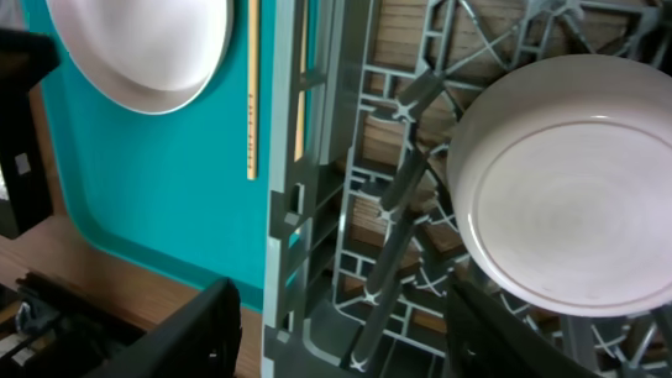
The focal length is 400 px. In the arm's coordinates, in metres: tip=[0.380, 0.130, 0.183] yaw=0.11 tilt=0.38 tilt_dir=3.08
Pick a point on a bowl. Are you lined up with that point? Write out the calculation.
Bowl: at (591, 178)
Spot straight below the gripper: (449, 114)
Offset right in the image ≈ 0.064 m
Offset up in the image ≈ 0.005 m, after correcting for the viewing angle (in raw pixels, the point is below the landing spot)
Image right, in the arm's axes = (cos(yaw), sin(yaw)) = (cos(0.11), sin(0.11)) = (0.994, 0.110)
Image up, in the arm's axes = (-sin(yaw), cos(yaw)) = (-0.110, 0.994)
Move = offset right × image right + offset up × image up = 0.064 × (0.994, 0.110) + 0.005 × (-0.110, 0.994) = (0.063, 0.012) m
Goal = tip + move = (0.380, 0.130) + (0.063, 0.012) = (0.443, 0.142) m
Length of the move = √(0.063² + 0.012²) = 0.064 m
Lined up (within 0.02 m)? 0.064 ≥ 0.02, so no
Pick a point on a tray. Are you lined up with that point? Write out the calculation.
Tray: at (166, 204)
Spot straight below the gripper: (449, 114)
Offset right in the image ≈ -0.263 m
Offset up in the image ≈ -0.122 m
Image right, in the arm's axes = (cos(yaw), sin(yaw)) = (cos(0.11), sin(0.11)) = (0.994, 0.110)
Image up, in the arm's axes = (-sin(yaw), cos(yaw)) = (-0.110, 0.994)
Move = offset right × image right + offset up × image up = -0.263 × (0.994, 0.110) + (-0.122) × (-0.110, 0.994) = (-0.248, -0.150) m
Goal = tip + move = (0.380, 0.130) + (-0.248, -0.150) = (0.132, -0.020) m
Length of the move = √((-0.248)² + (-0.150)²) = 0.290 m
Lined up (within 0.02 m)? 0.290 ≥ 0.02, so no
